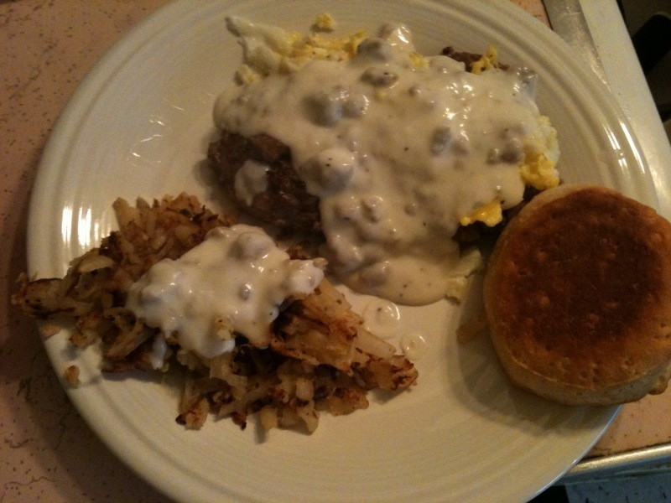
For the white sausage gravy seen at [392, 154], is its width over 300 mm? No.
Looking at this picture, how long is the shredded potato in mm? 148
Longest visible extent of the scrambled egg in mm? 165
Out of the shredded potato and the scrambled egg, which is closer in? shredded potato
